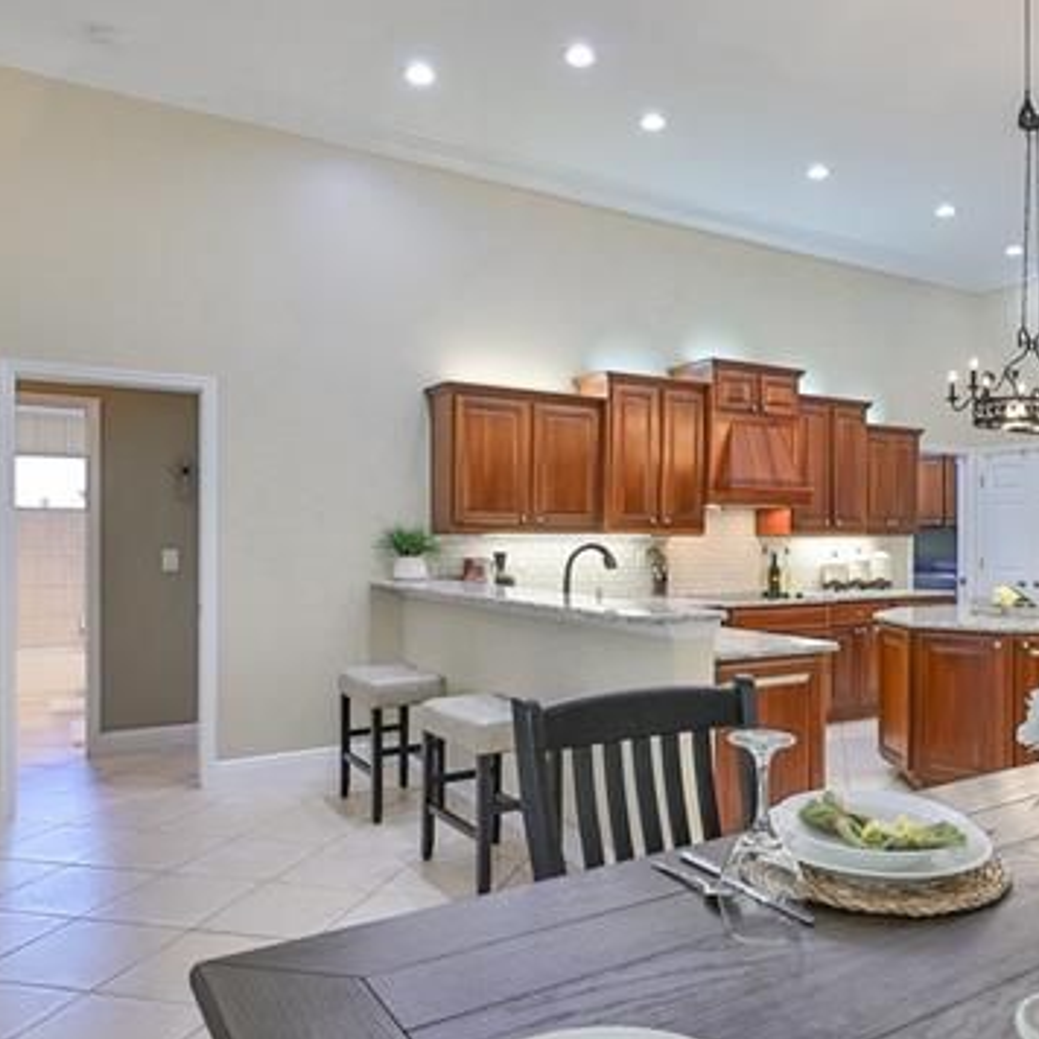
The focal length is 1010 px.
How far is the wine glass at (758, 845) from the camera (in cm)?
142.7
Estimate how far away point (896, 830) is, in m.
1.44
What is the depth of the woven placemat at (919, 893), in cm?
139.9
